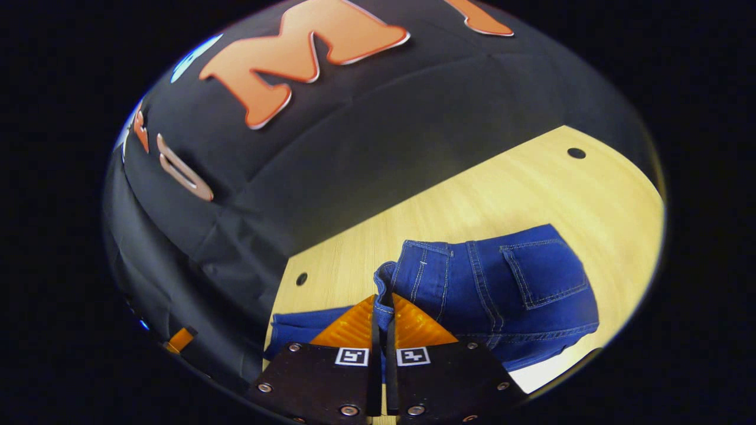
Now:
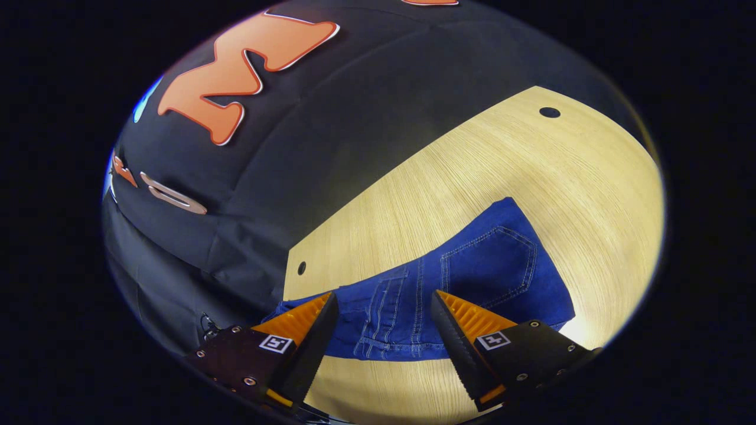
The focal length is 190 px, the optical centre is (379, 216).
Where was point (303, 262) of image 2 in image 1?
[305, 273]
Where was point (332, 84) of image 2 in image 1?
[388, 93]
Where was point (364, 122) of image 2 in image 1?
[407, 139]
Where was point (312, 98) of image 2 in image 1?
[364, 103]
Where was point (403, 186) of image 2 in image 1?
[430, 209]
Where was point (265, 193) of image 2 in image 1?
[283, 192]
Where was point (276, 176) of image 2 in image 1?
[300, 176]
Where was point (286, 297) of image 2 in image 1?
[277, 306]
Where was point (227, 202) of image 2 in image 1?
[238, 192]
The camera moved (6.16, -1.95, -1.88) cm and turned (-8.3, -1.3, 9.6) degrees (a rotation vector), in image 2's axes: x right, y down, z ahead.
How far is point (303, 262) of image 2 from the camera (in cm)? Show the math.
Same point in image 1: (305, 273)
Lens distortion: too large to triangulate
Depth ≈ 58.0 cm
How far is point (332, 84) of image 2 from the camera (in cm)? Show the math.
Same point in image 1: (388, 93)
Lens distortion: too large to triangulate
Depth ≈ 25.9 cm
